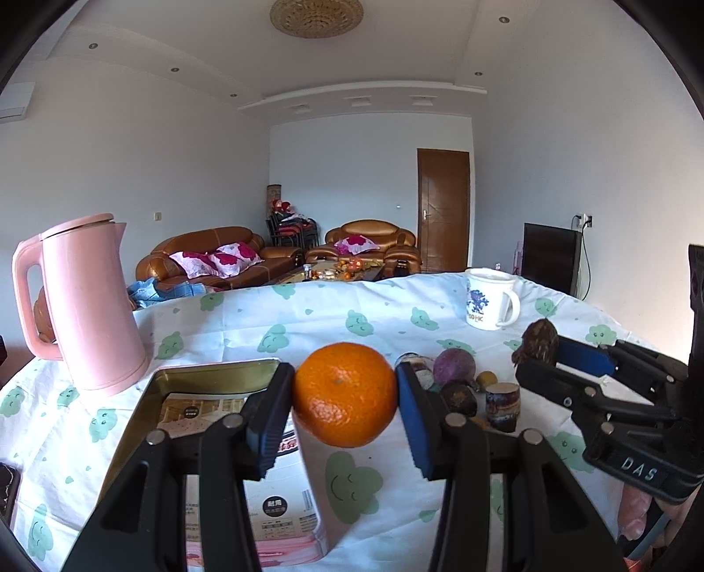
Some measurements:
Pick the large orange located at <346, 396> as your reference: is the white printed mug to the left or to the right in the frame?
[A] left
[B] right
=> [B] right
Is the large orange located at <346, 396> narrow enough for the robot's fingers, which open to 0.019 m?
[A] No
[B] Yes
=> [A] No
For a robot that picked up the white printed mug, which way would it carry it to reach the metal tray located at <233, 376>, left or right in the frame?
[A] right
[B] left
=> [B] left
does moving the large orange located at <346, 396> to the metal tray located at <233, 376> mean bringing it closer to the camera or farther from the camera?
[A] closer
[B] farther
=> [B] farther
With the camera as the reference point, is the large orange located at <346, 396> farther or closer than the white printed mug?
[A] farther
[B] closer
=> [B] closer
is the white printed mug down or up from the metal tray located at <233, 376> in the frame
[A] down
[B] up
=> [B] up
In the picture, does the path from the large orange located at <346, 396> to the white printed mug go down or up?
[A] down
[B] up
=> [B] up
